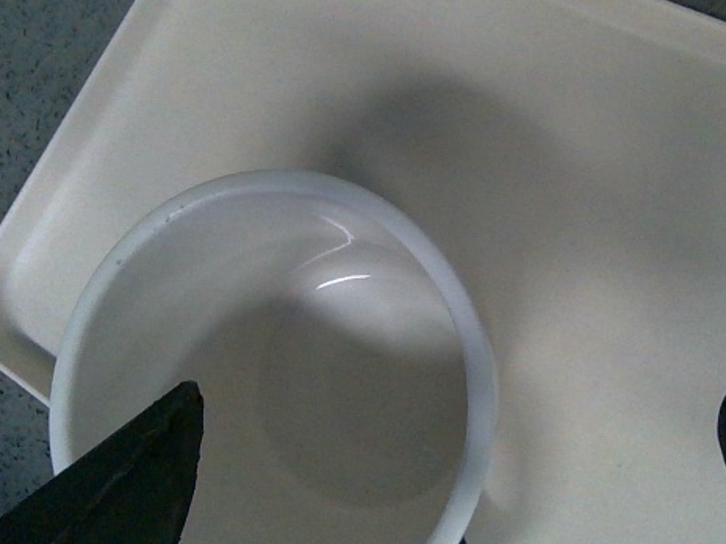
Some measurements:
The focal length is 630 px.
Operator: What's the camera's distance to the spot at (473,472)? [inches]
Robot: 4.3 inches
Operator: Depth reading at the spot at (384,474)? [inches]
Robot: 7.7 inches
Operator: The spot at (693,221): less than 3 inches from camera? Write 1 for yes and 0 for no.
Robot: 0
Operator: How far is the spot at (384,474) located from the spot at (615,149)? [inches]
Robot: 5.1 inches
Operator: I want to know how far the spot at (241,311) is from the camera. [inches]
Robot: 7.4 inches
Operator: Let me know whether the spot at (615,149) is farther from the camera than 20 inches. Write 1 for yes and 0 for no.
Robot: 0
